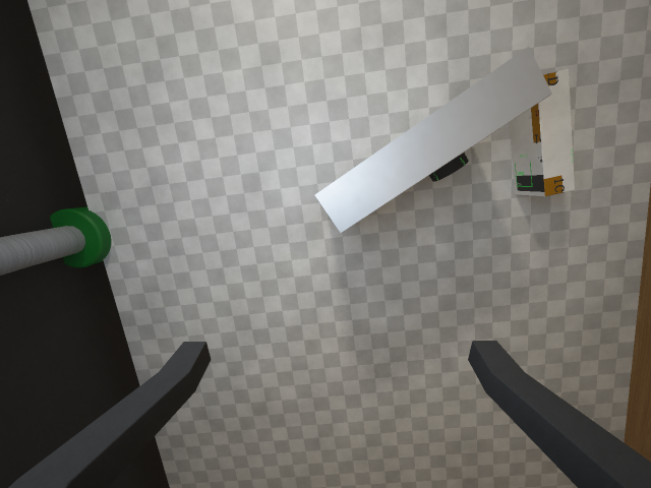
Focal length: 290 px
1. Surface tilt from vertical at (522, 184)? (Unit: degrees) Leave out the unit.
0
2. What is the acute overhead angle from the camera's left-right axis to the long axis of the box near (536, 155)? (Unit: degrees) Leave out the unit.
77
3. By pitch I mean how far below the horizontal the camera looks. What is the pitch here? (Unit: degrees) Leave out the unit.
78
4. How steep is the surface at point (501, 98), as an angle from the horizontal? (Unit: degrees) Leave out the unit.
0
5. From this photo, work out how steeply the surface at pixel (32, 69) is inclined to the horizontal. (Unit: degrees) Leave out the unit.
90
